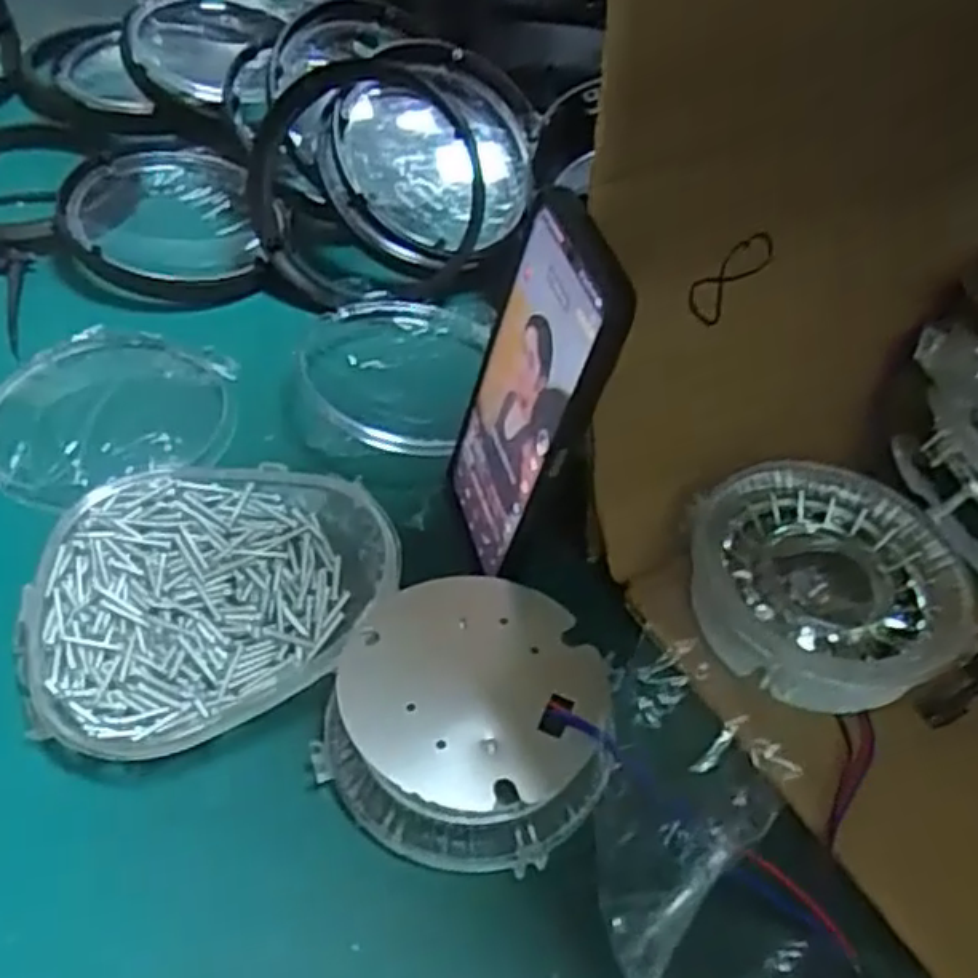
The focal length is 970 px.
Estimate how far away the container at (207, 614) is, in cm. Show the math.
Edges: (23, 588), (397, 588)
Real size across the line of sight ≈ 15.4 cm
Apparent size = 397 − 23 = 374 px
Depth = focal length × real size / apparent size = 970 × 15.4 / 374 = 39.9 cm
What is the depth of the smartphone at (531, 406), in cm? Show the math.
Edges: (595, 224), (482, 570)
Real size across the line of sight ≈ 14.8 cm
Apparent size = √((595 − 482)² + (570 − 224)²) = 364 px
Depth = focal length × real size / apparent size = 970 × 14.8 / 364 = 39.4 cm
